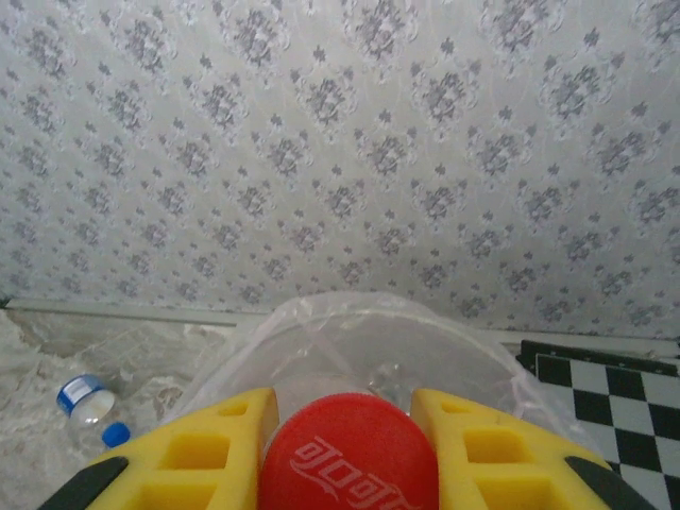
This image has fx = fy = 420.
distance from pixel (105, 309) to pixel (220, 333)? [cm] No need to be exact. About 24 cm
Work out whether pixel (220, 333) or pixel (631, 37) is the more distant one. Pixel (220, 333)
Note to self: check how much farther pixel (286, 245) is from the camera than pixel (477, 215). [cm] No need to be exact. About 9 cm
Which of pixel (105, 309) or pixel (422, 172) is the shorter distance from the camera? Pixel (422, 172)
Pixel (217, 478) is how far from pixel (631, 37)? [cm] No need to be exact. About 43 cm
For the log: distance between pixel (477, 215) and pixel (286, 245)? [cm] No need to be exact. About 26 cm
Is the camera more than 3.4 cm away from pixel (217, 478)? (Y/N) Y
